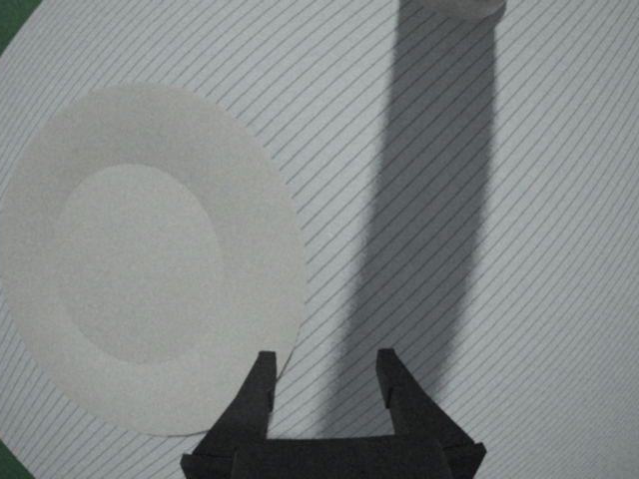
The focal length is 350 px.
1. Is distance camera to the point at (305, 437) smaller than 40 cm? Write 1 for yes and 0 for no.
1
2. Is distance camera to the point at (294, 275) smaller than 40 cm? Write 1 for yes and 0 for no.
1
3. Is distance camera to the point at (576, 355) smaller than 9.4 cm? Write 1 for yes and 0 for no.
0
